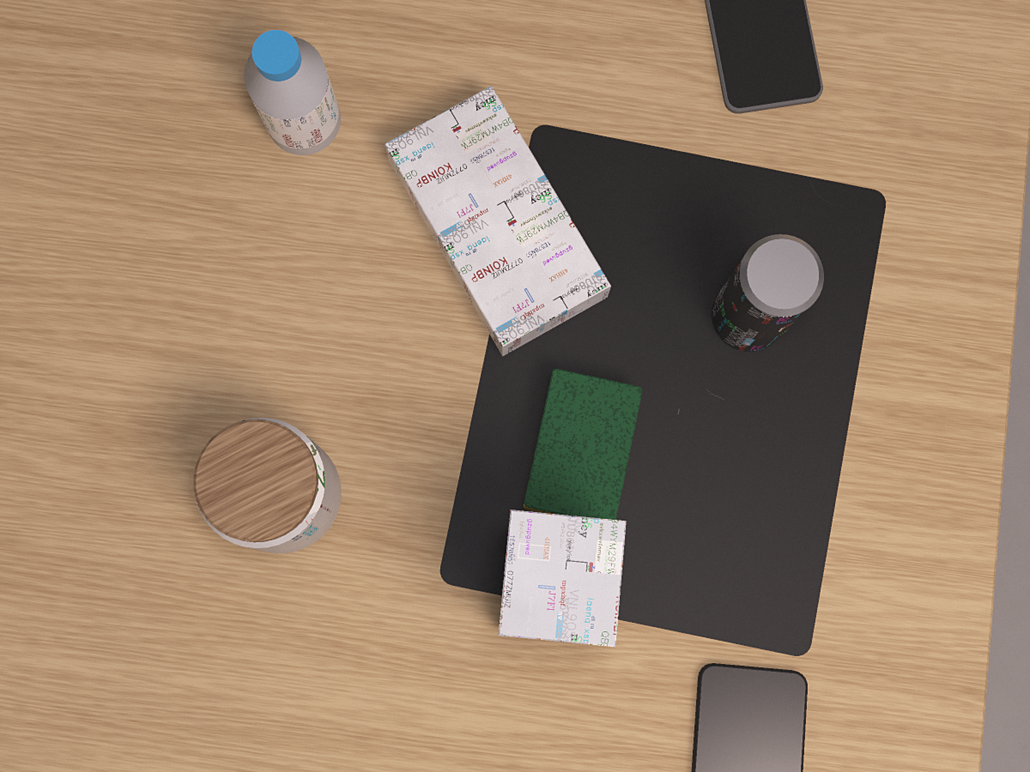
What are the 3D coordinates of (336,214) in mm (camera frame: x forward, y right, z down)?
(1042, -129, -125)

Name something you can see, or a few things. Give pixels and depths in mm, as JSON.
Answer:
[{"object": "jar", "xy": [266, 486], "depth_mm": 895}]

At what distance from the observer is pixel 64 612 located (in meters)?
0.998

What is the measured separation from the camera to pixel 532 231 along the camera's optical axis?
100.0cm

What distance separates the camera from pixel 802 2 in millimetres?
1060

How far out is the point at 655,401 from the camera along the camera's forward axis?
1022 mm

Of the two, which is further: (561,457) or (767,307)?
(561,457)

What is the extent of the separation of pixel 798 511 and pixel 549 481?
0.590 feet

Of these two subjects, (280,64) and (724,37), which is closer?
(280,64)

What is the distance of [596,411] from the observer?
0.987 metres

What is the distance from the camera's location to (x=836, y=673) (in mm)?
994

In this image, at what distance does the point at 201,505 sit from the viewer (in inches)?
35.16

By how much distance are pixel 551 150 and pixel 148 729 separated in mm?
497

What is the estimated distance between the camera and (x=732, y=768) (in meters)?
0.976

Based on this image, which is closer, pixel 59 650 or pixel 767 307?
pixel 767 307

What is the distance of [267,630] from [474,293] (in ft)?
0.897

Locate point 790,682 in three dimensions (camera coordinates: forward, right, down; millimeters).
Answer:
(985, 189, 203)

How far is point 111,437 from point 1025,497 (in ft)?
3.479
